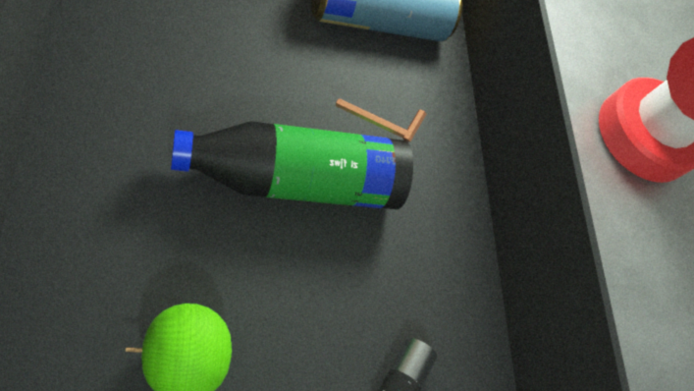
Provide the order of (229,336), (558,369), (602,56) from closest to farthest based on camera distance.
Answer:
(229,336)
(558,369)
(602,56)

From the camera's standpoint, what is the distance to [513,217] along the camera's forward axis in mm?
533

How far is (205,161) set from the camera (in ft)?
1.521

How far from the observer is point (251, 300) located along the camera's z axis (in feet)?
1.549

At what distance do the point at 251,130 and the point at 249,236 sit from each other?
8.4 centimetres

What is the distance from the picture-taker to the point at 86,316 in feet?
1.416

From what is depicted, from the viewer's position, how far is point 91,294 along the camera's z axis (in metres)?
0.439

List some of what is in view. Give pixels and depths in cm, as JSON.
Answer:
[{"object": "bottle", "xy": [300, 163], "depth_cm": 46.9}, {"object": "can", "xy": [385, 2], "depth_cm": 57.1}, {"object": "battery", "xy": [406, 377], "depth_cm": 45.8}, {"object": "hex key", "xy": [384, 124], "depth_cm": 51.5}]

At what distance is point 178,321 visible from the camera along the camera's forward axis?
394 mm

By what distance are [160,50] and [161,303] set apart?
219 mm

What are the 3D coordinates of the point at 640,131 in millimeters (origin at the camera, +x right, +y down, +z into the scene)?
(280, -62, 621)

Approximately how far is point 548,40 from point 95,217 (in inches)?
14.73

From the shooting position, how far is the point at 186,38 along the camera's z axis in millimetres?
547

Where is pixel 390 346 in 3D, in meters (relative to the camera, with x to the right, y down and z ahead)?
(0.033, 0.115, 0.491)

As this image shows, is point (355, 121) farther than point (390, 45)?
No

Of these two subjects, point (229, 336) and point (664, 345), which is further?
point (664, 345)

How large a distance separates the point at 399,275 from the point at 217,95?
8.39 inches

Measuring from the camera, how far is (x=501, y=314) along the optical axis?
53.1 centimetres
